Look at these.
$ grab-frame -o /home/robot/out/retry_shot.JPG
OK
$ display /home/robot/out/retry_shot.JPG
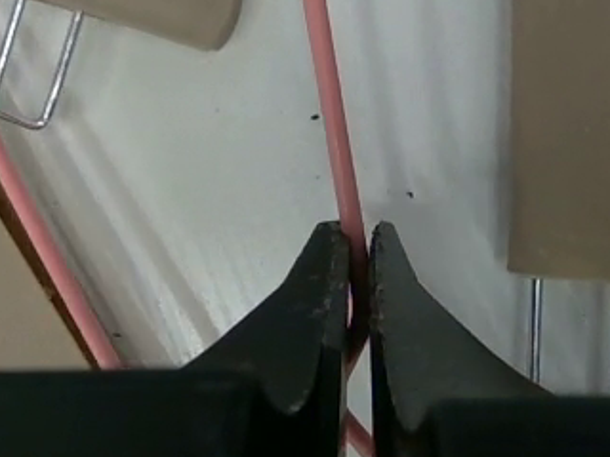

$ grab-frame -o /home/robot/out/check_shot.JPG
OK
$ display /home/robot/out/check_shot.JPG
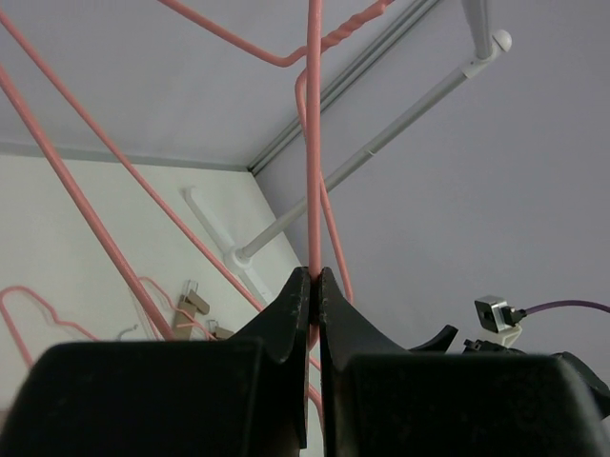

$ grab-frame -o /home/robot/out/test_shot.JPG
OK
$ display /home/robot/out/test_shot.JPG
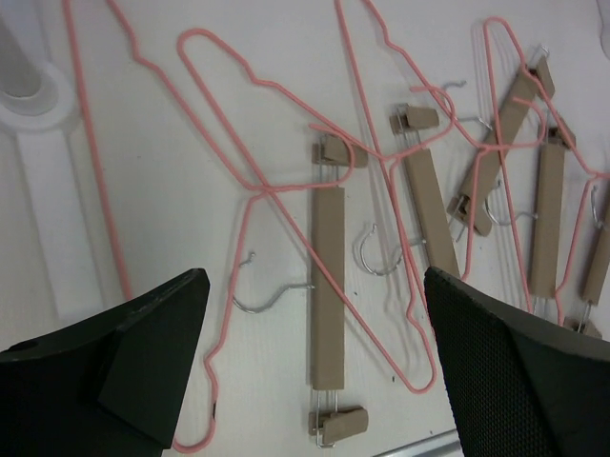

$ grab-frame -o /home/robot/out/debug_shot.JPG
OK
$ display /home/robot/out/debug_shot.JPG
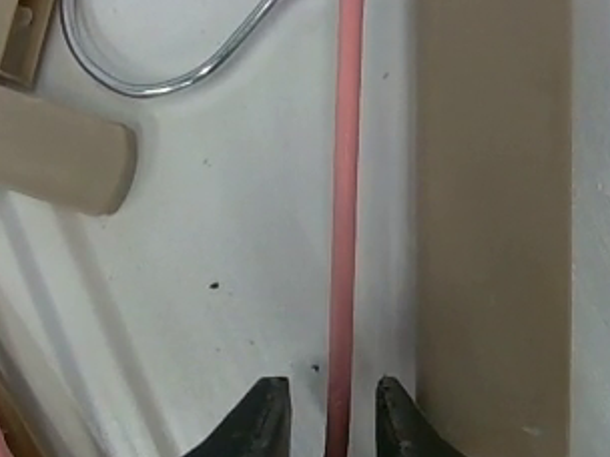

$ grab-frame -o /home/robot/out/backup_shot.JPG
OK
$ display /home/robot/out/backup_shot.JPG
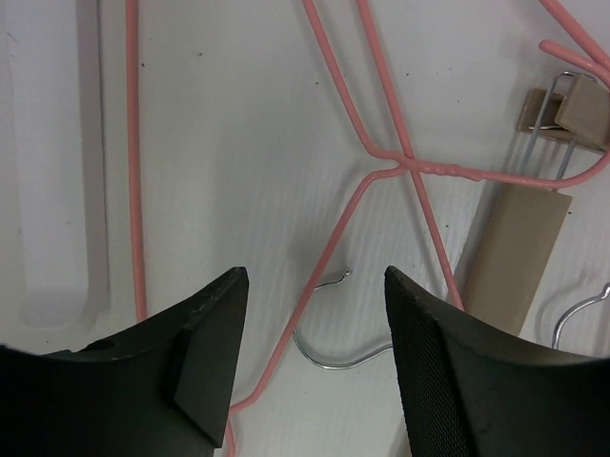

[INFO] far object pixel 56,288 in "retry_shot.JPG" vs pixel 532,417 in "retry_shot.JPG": Pixel 56,288 in "retry_shot.JPG".
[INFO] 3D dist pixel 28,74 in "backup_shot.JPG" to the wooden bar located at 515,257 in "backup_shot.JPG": 0.234 meters.
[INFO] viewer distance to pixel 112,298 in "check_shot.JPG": 0.566 meters.
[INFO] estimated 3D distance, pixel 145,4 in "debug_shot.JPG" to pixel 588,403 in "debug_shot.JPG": 0.123 meters.
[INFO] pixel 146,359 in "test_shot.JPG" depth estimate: 0.096 meters.
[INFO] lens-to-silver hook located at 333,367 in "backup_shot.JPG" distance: 0.194 meters.
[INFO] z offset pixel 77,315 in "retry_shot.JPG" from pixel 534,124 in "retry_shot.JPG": 0.038 meters.
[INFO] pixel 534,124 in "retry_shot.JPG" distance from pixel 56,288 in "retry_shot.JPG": 0.116 meters.
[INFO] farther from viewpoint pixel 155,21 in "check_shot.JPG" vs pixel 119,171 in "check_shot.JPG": Pixel 119,171 in "check_shot.JPG".
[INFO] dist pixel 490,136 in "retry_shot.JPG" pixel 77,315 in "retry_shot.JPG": 0.102 meters.
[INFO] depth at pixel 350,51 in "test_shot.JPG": 0.381 meters.
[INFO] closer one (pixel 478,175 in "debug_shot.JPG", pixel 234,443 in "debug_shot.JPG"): Pixel 234,443 in "debug_shot.JPG".
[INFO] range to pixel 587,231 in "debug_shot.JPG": 0.148 meters.
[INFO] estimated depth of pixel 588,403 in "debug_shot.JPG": 0.145 meters.
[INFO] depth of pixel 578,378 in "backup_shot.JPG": 0.042 meters.
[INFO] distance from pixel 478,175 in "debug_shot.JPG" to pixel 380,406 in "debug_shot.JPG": 0.045 meters.
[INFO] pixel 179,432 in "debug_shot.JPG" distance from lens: 0.165 meters.
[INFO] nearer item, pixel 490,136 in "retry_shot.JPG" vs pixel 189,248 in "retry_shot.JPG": Pixel 490,136 in "retry_shot.JPG".
